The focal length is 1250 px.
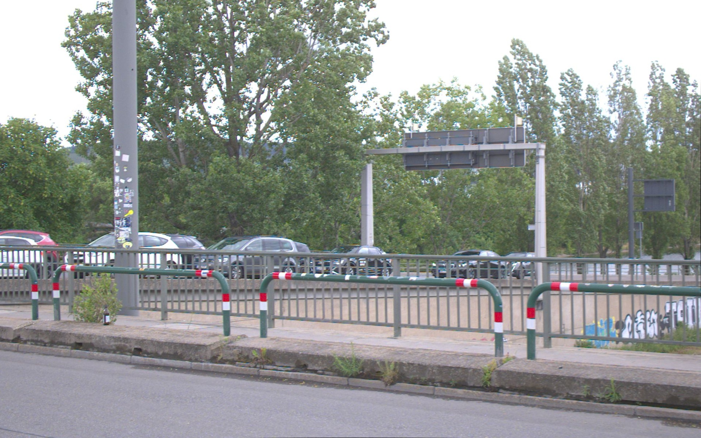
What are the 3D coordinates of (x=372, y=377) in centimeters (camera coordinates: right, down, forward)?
(23, 152, 1179)

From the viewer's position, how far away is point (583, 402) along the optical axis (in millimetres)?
10397

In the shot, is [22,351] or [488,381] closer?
[488,381]

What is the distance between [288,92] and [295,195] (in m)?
6.08

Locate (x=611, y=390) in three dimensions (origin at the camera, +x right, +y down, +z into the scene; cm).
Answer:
(215, 143, 1025)

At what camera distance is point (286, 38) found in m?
61.6

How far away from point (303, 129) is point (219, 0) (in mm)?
9048

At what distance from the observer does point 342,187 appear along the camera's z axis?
213 ft

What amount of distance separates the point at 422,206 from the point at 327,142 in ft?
46.2

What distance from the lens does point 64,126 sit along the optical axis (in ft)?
176

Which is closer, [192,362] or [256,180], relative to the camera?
[192,362]

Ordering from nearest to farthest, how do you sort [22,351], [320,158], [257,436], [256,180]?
[257,436] → [22,351] → [256,180] → [320,158]

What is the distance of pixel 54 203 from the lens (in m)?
53.0

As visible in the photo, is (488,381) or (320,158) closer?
(488,381)

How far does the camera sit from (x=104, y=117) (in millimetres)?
69507

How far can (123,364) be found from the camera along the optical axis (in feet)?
45.9

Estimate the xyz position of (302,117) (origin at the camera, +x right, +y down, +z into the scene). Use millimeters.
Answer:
(-2536, -5361, 69596)

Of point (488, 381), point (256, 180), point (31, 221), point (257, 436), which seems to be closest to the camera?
point (257, 436)

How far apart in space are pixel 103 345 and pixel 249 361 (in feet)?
7.69

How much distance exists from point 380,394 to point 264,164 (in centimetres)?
5002

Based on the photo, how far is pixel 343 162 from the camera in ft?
212

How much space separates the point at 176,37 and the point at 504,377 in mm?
51013

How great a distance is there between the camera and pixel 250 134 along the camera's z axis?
6404cm
